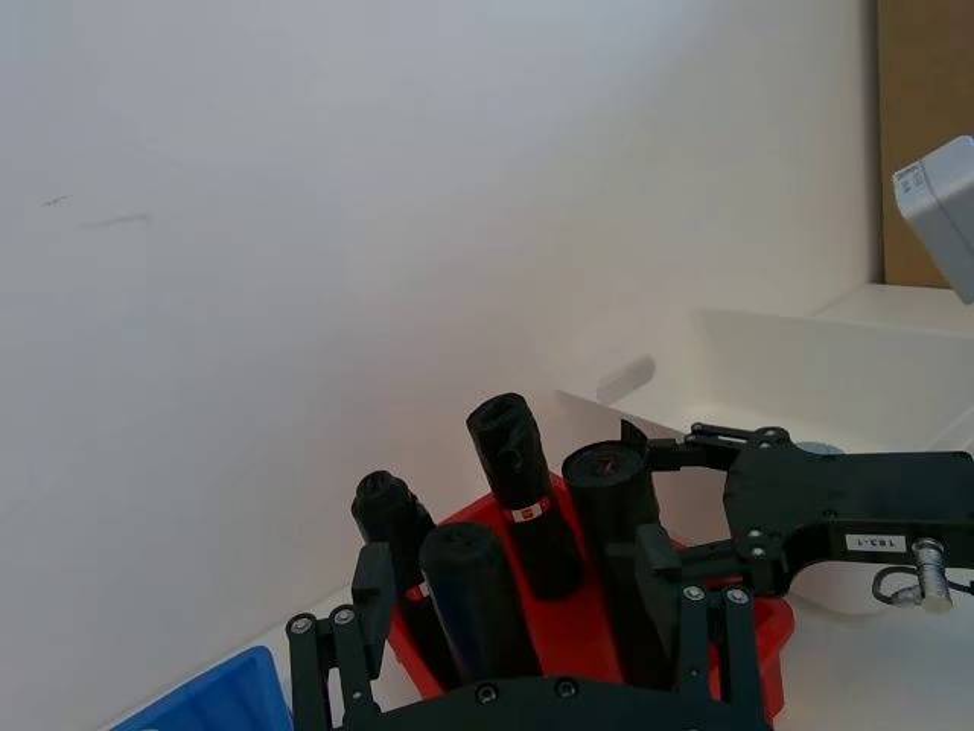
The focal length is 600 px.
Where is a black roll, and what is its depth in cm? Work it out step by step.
Position in the image: (480, 602)
Opposite edges: (439, 616), (517, 591)
Size in pixels = sqrt((517 - 439)^2 + (616 - 591)^2) = 82 px
Actual size ≈ 3.9 cm
Depth = focal length * actual size / size in pixels = 600 * 3.9 / 82 = 28.5 cm
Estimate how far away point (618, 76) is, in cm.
59.0
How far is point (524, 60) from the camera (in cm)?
53.7
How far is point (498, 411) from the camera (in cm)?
40.8
